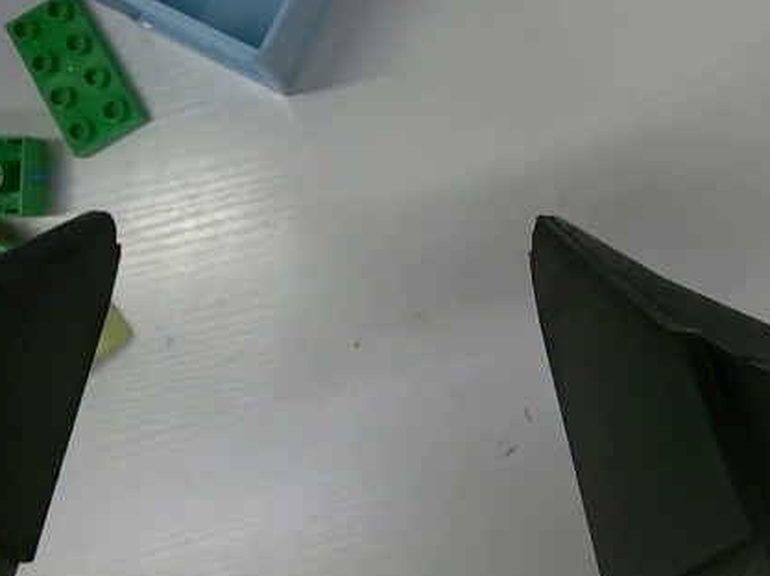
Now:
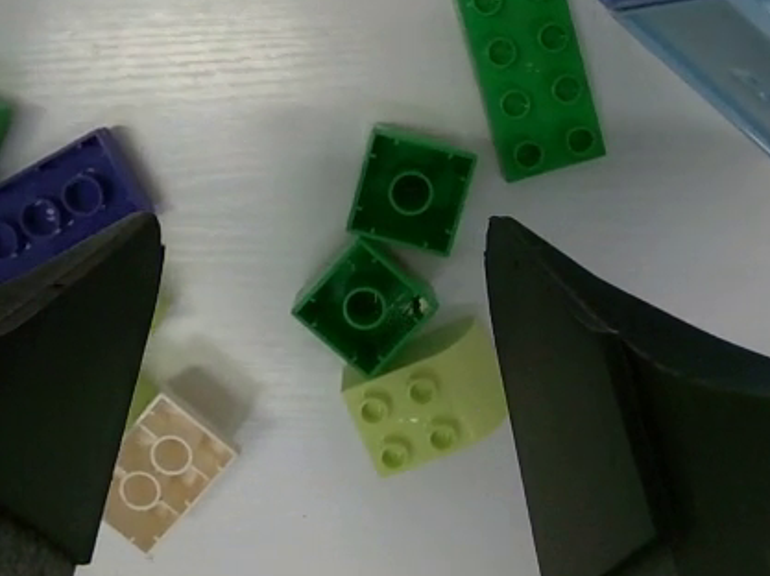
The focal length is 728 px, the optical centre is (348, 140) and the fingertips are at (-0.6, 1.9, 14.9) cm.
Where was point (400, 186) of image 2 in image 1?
out of view
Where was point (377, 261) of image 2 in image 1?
out of view
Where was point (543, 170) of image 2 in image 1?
[96, 139]
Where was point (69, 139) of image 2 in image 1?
out of view
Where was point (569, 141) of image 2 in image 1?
[103, 112]
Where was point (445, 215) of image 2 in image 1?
[14, 186]
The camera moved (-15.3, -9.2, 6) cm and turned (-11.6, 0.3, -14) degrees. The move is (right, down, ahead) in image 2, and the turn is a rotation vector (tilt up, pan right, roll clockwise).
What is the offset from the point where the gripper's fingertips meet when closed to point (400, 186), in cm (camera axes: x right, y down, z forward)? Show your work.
In image 1: out of view, so can't triangulate
Depth ≈ 21.5 cm
Right of the camera = (x − centre x) × depth ÷ focal length = (400 − 348) × 21.5 ÷ 728 = 1.5 cm
Down from the camera = (y − centre y) × depth ÷ focal length = (186 − 140) × 21.5 ÷ 728 = 1.4 cm
From the fingertips = (right, down, depth) − fingertips = (1.5, 1.4, 21.5) − (-0.6, 1.9, 14.9) = (2.1, -0.5, 6.6) cm
If I closed now, would that point be between the fingertips? no
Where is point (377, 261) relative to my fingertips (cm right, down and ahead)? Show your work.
In image 1: out of view, so can't triangulate
Depth ≈ 21.3 cm
Right of the camera = (x − centre x) × depth ÷ focal length = (377 − 348) × 21.3 ÷ 728 = 0.8 cm
Down from the camera = (y − centre y) × depth ÷ focal length = (261 − 140) × 21.3 ÷ 728 = 3.5 cm
From the fingertips = (right, down, depth) − fingertips = (0.8, 3.5, 21.3) − (-0.6, 1.9, 14.9) = (1.4, 1.6, 6.4) cm
If I closed now, would that point be between the fingertips? no
